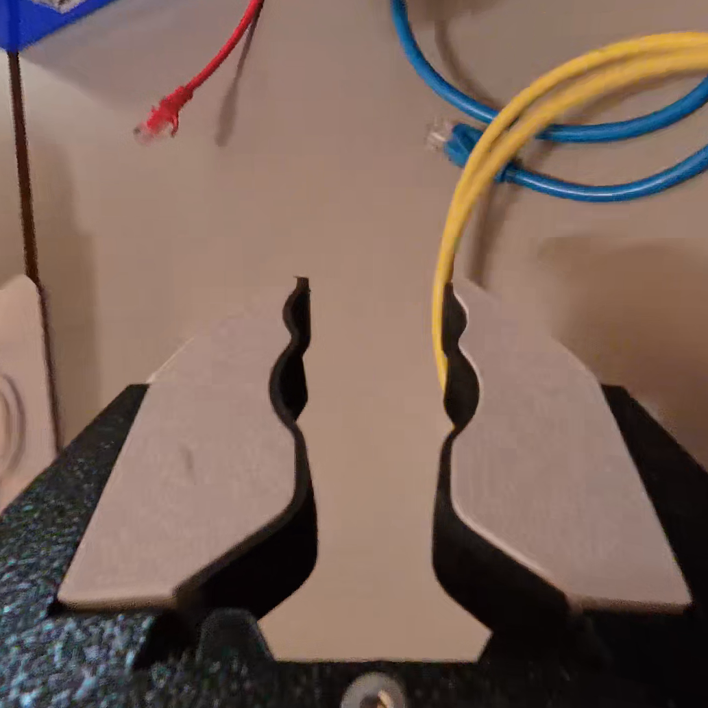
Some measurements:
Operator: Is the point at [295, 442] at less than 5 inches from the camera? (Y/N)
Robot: Y
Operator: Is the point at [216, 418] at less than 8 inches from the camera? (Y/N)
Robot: Y
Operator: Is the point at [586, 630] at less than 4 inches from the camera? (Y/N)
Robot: Y
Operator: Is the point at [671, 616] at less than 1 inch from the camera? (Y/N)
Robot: N
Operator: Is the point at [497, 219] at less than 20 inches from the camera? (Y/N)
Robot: Y
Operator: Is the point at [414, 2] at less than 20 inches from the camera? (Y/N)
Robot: Y
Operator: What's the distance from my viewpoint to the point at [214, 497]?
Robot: 3 inches
